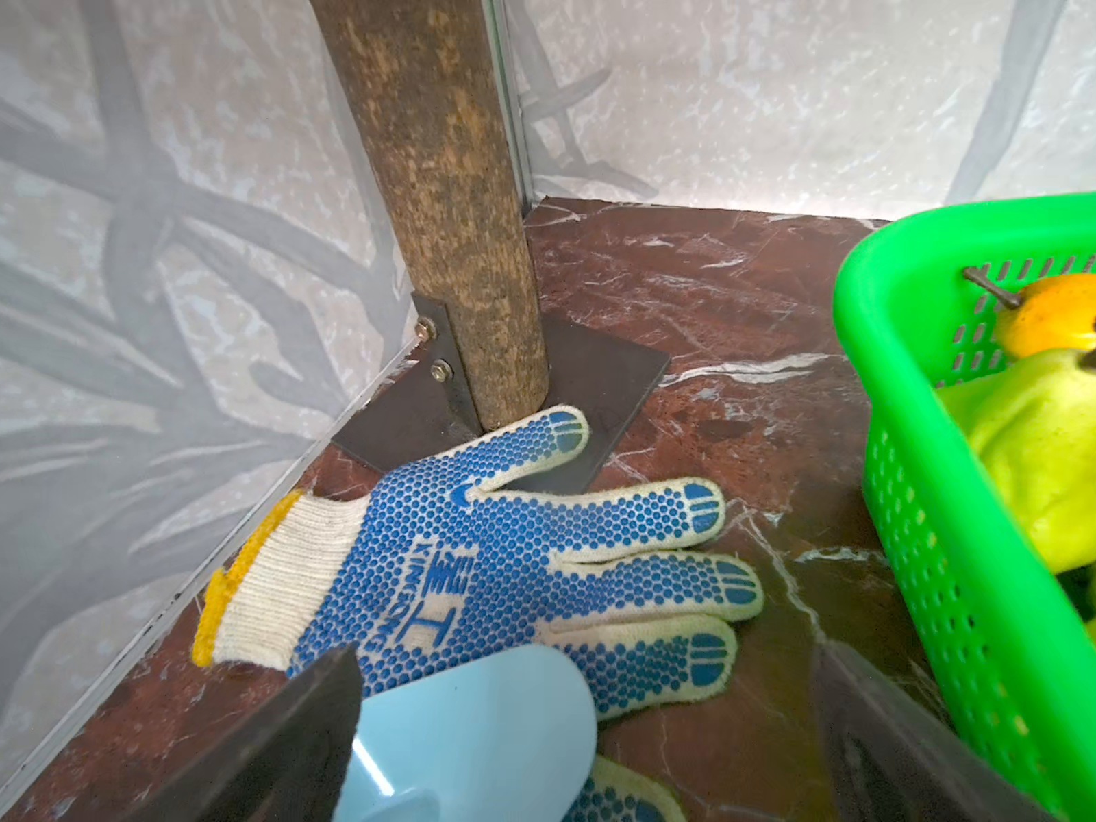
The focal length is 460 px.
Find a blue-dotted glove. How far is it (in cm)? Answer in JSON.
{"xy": [499, 569], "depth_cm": 19.4}
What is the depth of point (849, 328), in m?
0.144
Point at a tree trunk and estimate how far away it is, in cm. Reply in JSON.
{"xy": [442, 213], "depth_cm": 16.7}
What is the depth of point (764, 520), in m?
0.205
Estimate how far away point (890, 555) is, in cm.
18.2
